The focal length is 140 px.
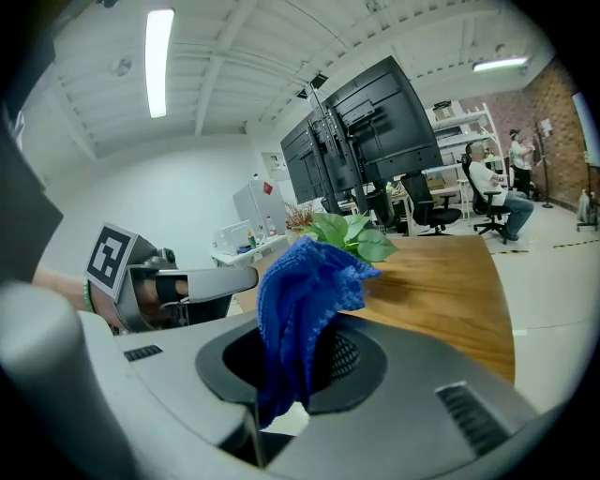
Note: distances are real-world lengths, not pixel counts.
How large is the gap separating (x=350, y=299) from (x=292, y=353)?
5.0cm

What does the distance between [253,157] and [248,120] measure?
31.46 inches

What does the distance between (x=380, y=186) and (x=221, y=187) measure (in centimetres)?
220.3

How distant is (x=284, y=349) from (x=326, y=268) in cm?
5.7

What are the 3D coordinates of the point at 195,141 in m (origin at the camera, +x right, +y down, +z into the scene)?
(-1.607, -1.532, 1.658)

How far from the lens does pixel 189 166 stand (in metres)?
1.64

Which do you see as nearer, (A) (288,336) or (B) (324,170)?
(A) (288,336)

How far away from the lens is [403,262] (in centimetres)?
35.4

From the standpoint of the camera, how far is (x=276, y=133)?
236.5cm

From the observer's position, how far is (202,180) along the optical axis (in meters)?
1.76

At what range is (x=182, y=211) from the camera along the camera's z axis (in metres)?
1.62

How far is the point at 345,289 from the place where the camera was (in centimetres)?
7.7

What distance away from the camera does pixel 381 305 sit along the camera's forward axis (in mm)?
249

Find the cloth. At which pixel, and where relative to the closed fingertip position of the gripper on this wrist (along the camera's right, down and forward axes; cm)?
(302, 301), offset (0.9, -1.5, -2.5)

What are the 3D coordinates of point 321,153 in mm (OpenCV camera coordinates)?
(154, -578, 862)

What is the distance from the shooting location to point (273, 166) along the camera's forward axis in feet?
7.63

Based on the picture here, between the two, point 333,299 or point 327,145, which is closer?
point 333,299

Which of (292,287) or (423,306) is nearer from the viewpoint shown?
(292,287)

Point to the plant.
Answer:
[352,235]
